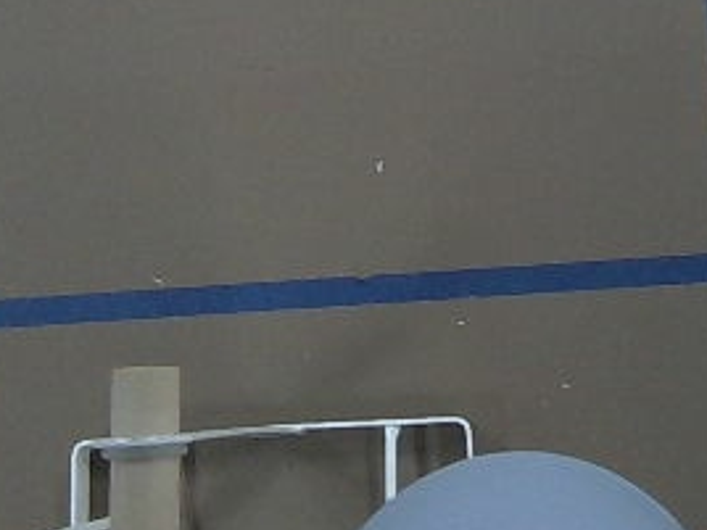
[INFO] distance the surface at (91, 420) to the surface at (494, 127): 6.8 inches
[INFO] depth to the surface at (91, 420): 17.2 inches
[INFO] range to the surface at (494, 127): 17.1 inches
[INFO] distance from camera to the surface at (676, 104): 16.8 inches
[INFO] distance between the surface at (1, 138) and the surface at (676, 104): 9.6 inches
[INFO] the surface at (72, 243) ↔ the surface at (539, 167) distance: 6.6 inches
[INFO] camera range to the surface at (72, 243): 17.6 inches
